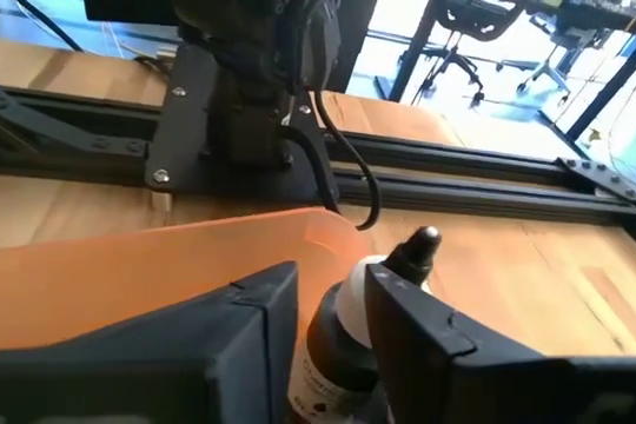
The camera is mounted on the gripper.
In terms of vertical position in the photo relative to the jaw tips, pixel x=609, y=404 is further down.
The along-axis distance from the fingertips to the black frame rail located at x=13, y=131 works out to 11.9 cm.
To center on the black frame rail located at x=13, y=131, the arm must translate left.
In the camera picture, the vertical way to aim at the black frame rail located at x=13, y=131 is up.
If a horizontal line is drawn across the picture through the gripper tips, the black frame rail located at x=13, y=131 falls above it.
